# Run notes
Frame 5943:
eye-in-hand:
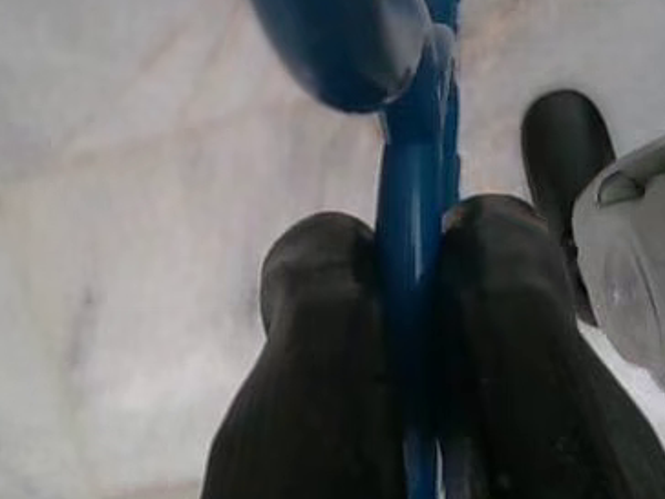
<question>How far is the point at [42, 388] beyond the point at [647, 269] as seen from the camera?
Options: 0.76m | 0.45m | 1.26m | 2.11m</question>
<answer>0.45m</answer>
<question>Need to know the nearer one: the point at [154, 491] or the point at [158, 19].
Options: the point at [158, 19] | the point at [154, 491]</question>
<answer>the point at [158, 19]</answer>
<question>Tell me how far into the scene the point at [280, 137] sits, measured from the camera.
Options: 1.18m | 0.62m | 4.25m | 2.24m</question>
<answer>0.62m</answer>
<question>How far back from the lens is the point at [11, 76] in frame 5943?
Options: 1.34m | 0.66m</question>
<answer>0.66m</answer>
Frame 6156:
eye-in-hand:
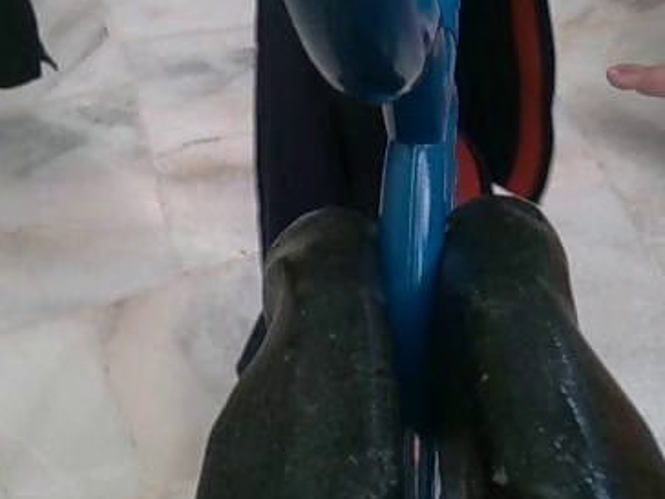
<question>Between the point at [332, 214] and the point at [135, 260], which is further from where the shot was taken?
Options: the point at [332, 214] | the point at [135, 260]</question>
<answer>the point at [135, 260]</answer>
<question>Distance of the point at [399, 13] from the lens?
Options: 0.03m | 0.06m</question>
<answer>0.06m</answer>
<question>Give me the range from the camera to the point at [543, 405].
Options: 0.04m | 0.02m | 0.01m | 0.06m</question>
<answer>0.06m</answer>
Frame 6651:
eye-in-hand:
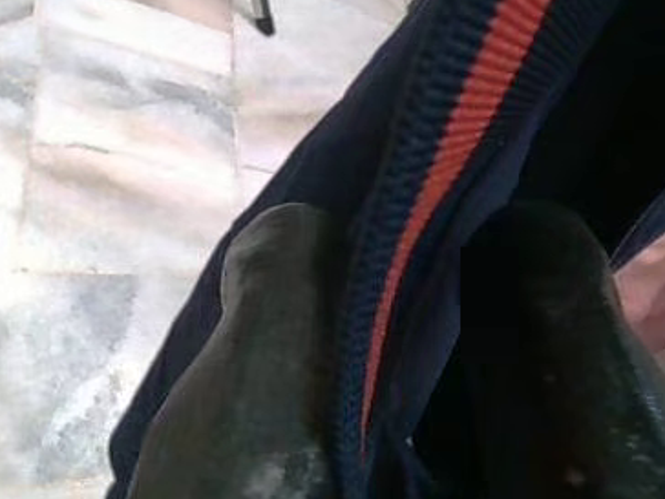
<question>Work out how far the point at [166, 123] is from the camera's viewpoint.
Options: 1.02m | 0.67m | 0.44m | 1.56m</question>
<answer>1.02m</answer>
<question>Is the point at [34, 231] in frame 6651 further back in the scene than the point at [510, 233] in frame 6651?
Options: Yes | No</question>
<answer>Yes</answer>
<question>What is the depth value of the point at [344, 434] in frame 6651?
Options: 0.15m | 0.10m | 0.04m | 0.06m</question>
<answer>0.06m</answer>
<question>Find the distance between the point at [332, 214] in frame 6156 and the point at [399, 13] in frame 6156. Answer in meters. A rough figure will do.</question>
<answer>0.03m.</answer>
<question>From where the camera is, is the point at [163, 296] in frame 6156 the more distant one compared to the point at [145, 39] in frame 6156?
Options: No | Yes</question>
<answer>No</answer>
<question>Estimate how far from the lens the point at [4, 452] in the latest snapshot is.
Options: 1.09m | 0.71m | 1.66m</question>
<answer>0.71m</answer>
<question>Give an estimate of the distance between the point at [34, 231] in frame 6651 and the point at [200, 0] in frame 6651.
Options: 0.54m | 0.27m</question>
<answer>0.54m</answer>
